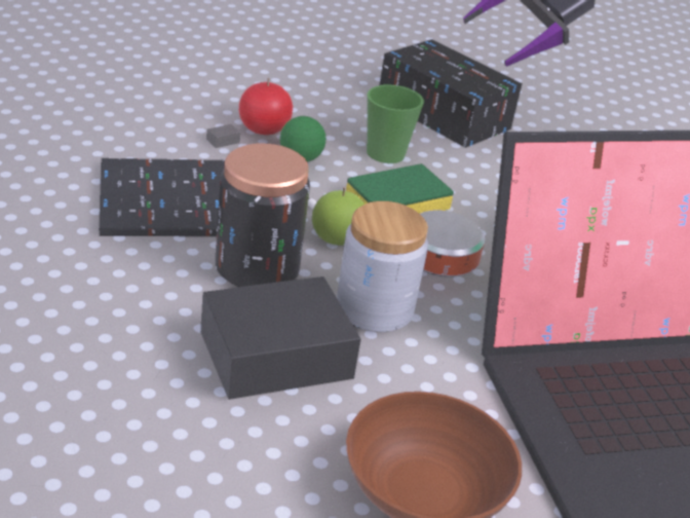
- Estimate the distance between the camera and the ball at x=304, y=137.
- around 1.22 m
- quick check: the sponge at x=404, y=188 or the box at x=278, y=336 closer to cam?
- the box
- How long would a straight line from the sponge at x=404, y=188 to the jar at x=261, y=215 be?
- around 0.26 m
- How far is the jar at x=261, y=215 from me, looking through this camera?
- around 0.98 m
- Compare the depth of point x=307, y=183 and point x=508, y=87. Which is farther?
- point x=508, y=87
- When you look at this picture and think about how far things are from the camera, which would you say is nearer, point x=490, y=221 or point x=604, y=89?
- point x=490, y=221
- Depth of point x=162, y=134 minus depth of point x=676, y=261?
- around 0.27 m
- What depth would a depth sensor at the camera report for point x=280, y=49?
- around 1.53 m
